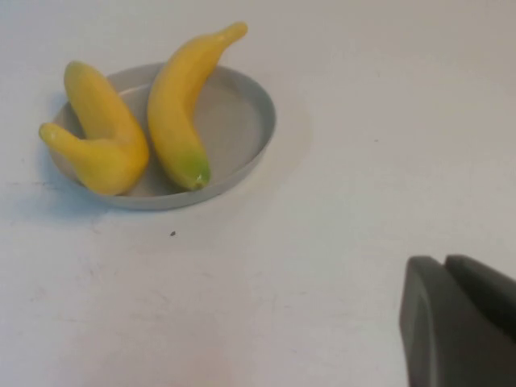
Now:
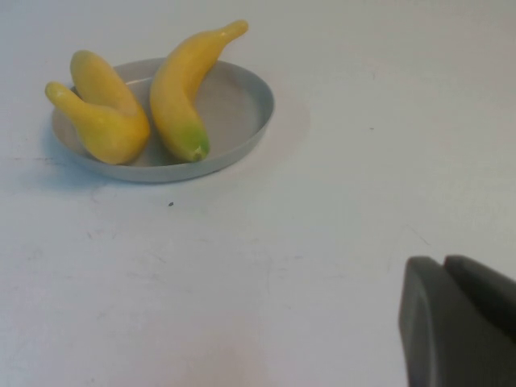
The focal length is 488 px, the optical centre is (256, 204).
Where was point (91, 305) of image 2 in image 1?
[95, 353]
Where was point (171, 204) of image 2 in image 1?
[173, 233]
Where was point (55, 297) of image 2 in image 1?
[59, 343]
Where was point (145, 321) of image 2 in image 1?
[150, 369]
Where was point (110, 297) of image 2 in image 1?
[114, 343]
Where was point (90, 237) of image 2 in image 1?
[92, 274]
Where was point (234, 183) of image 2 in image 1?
[236, 207]
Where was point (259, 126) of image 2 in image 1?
[261, 141]
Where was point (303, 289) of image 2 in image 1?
[309, 330]
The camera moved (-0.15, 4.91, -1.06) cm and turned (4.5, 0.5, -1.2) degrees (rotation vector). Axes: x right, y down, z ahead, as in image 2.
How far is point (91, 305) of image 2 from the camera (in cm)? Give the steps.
In image 1: (95, 353)
Lens distortion: small
Corrected for the turn = (95, 353) rotated by (-4.5, -0.5, 1.2) degrees = (82, 393)
Shift in y = 393 − 305 = 88 px
Pixels from centre = 393 − 204 = 189 px
Depth = (focal length × move down − pixels from centre × move ahead) / shift = (488 × 4.91 − 189 × (-1.06)) / 88 = (2396.08 − (-200.34)) / 88 = 2596.42 / 88 = 29.5 cm
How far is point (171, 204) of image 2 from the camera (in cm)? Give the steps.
In image 1: (173, 233)
Lens distortion: small
Corrected for the turn = (173, 233) rotated by (-4.5, -0.5, 1.2) degrees = (167, 270)
Shift in y = 270 − 204 = 66 px
Pixels from centre = 270 − 204 = 66 px
Depth = (focal length × move down − pixels from centre × move ahead) / shift = (488 × 4.91 − 66 × (-1.06)) / 66 = (2396.08 − (-69.96)) / 66 = 2466.04 / 66 = 37.4 cm
